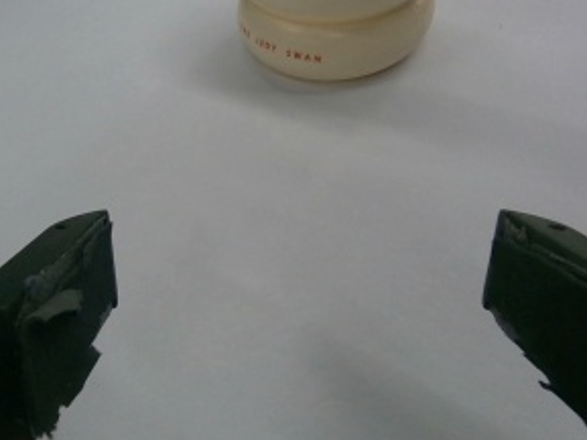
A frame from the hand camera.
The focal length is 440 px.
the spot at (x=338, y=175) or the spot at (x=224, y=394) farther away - the spot at (x=338, y=175)
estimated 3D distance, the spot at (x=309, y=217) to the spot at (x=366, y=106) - 7.1 centimeters
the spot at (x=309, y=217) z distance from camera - 18.1 centimeters
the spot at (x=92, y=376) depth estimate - 14.6 centimeters
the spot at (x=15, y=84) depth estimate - 25.0 centimeters
